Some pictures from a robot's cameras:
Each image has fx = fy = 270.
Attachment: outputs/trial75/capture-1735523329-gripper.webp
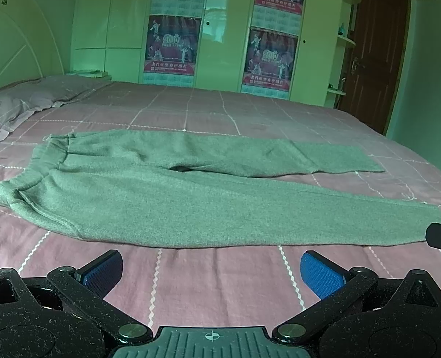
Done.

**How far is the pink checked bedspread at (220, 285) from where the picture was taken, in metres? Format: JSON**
{"estimate_m": 0.27}

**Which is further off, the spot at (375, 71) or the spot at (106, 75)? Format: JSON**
{"estimate": "spot at (375, 71)"}

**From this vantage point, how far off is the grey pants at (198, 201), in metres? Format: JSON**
{"estimate_m": 0.41}

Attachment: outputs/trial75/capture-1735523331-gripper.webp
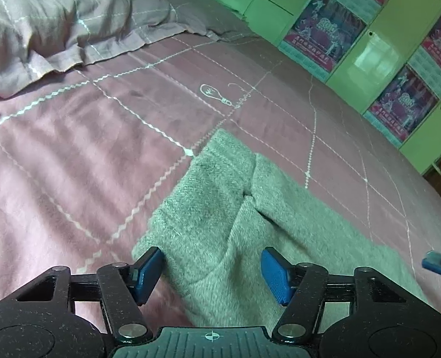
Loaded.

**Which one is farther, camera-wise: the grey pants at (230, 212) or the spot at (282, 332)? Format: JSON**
{"estimate": "grey pants at (230, 212)"}

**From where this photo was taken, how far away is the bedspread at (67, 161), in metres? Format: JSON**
{"estimate_m": 0.19}

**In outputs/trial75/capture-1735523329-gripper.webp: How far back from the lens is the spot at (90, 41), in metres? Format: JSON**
{"estimate_m": 1.72}

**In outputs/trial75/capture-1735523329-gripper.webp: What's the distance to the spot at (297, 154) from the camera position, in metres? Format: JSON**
{"estimate_m": 0.68}

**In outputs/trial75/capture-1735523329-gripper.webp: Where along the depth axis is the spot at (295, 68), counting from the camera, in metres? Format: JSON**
{"estimate_m": 2.00}

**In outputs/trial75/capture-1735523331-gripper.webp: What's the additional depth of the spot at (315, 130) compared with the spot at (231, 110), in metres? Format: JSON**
{"estimate_m": 0.12}

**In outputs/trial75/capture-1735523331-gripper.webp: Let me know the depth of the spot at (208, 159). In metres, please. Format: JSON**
{"estimate_m": 0.19}

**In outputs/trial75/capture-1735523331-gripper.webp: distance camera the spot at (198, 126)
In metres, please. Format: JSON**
{"estimate_m": 0.33}

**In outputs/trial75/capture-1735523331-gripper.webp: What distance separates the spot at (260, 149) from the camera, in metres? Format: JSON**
{"estimate_m": 0.38}

